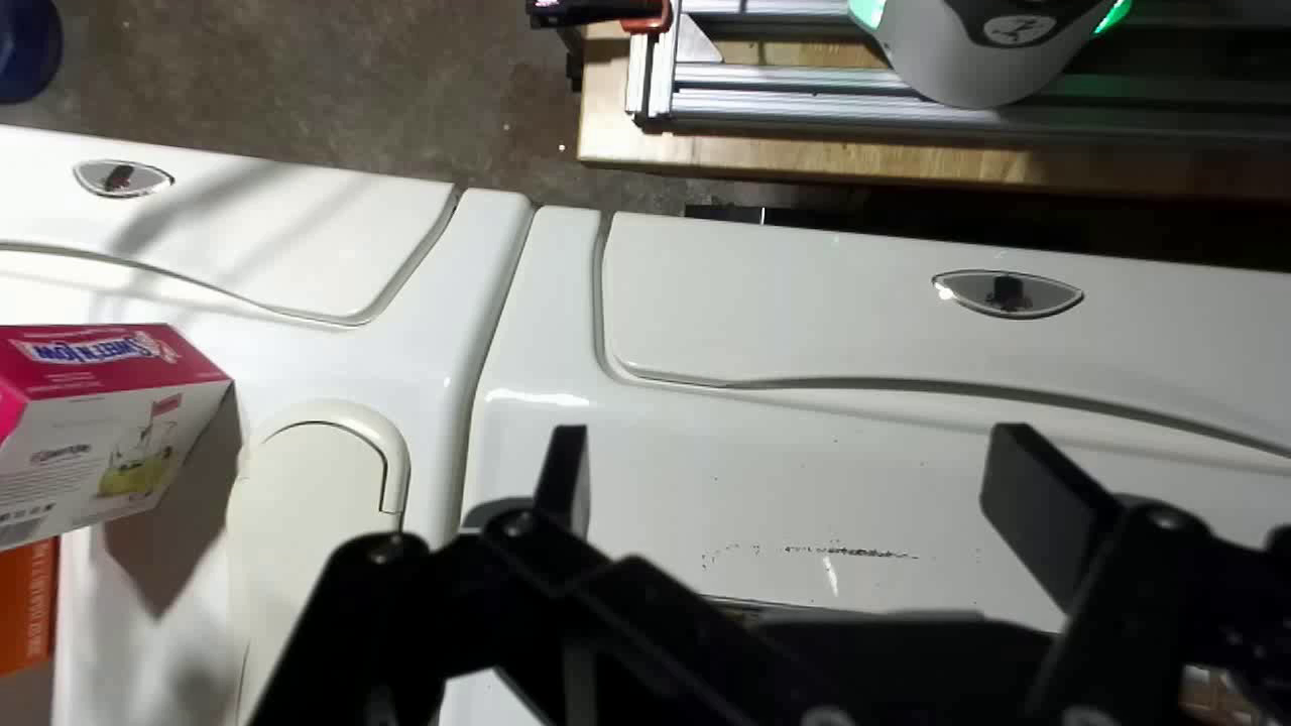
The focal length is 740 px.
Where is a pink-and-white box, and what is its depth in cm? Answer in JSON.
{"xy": [100, 430], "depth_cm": 45.6}
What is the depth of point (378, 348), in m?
0.530
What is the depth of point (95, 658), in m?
0.576
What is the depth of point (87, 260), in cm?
58.9
